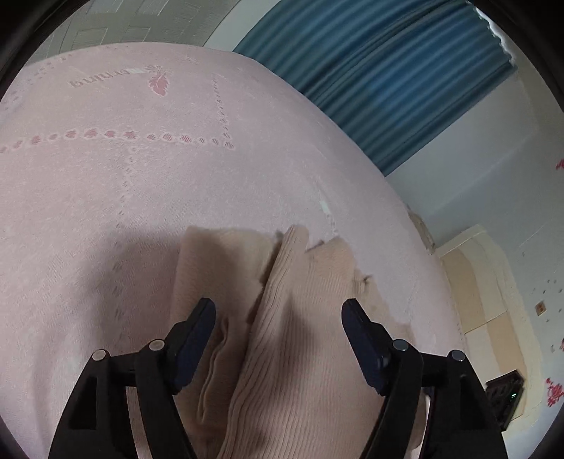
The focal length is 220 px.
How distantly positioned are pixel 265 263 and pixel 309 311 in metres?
0.057

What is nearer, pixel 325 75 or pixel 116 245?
pixel 116 245

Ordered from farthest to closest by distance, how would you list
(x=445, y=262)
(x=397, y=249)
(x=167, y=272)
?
(x=445, y=262) → (x=397, y=249) → (x=167, y=272)

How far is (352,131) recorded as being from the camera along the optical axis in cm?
177.3

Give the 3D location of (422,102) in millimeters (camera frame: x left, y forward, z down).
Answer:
(-1331, 1340, -1308)

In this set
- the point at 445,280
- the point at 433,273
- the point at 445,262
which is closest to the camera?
the point at 433,273

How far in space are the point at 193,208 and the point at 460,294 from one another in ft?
5.846

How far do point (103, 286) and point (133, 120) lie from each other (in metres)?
0.187

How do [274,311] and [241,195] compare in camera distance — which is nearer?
[274,311]

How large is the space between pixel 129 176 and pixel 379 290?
387 mm

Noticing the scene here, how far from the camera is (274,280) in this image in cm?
17.1

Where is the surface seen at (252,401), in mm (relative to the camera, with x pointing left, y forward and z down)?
(16, 107, 97)

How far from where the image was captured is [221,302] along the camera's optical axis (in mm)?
136

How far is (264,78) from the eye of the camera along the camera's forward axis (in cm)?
72.2

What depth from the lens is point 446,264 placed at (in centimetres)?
143.2

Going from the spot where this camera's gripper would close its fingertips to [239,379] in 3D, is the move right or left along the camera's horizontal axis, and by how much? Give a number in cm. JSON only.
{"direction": "left", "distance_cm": 2.4}

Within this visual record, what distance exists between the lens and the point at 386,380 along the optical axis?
0.198ft

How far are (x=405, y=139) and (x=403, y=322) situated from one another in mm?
1983

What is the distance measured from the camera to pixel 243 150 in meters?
0.281

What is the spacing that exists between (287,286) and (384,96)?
2.104 metres

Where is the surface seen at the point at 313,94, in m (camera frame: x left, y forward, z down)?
(-0.319, 1.635, -1.378)

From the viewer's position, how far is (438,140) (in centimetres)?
149.8

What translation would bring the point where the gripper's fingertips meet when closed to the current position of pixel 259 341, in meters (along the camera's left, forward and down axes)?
(0.012, 0.002, 0.029)

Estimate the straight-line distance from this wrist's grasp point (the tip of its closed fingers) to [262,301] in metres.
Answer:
0.027

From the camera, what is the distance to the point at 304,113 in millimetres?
727

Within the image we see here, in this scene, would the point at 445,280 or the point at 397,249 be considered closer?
the point at 397,249

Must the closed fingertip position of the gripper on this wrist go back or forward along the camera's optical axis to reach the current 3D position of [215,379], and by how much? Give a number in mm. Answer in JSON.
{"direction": "back", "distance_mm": 25}
